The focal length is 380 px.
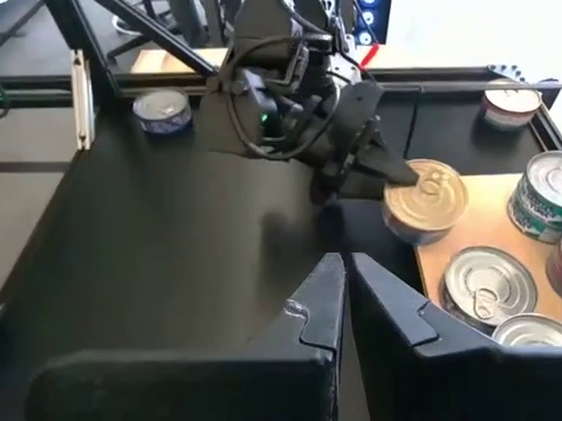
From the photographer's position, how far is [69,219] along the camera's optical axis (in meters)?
0.535

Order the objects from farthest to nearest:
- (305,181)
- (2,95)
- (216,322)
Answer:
(2,95), (305,181), (216,322)

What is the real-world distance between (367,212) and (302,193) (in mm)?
92

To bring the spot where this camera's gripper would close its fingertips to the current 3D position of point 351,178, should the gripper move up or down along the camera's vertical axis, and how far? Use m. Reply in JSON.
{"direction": "up", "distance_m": 0.054}

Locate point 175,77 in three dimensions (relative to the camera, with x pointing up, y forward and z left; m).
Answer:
(0.238, 0.699, 0.188)

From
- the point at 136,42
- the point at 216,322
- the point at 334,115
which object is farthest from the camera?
the point at 136,42

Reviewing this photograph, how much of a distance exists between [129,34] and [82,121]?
7.153 feet

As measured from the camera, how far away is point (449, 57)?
0.691 m

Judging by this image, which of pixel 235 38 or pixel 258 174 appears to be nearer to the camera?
pixel 235 38

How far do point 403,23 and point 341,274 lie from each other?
276.5 cm

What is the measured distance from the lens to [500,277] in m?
0.342

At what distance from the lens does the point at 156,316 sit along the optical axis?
1.422ft

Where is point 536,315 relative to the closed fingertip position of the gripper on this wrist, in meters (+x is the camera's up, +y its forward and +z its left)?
(-0.066, 0.178, -0.184)

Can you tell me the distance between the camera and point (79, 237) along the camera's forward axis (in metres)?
0.513

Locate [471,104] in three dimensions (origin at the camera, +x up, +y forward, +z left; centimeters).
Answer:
(18.2, 62.5, -32.7)

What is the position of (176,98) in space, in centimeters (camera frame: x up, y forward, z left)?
(18.3, 64.0, 17.0)

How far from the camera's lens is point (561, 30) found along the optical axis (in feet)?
7.463

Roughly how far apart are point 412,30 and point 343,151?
2.418m

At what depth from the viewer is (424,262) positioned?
1.270ft

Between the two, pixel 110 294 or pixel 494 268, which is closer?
pixel 494 268

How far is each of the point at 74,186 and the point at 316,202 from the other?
1.170 feet

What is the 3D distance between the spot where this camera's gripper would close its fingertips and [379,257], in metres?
0.361

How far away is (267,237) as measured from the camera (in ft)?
1.598

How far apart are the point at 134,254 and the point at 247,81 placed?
273mm

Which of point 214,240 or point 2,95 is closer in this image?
point 214,240

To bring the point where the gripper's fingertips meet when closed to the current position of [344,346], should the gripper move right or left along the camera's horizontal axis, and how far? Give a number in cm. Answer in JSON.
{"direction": "right", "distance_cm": 4.6}

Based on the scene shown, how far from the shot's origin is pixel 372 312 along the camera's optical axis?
0.253 feet
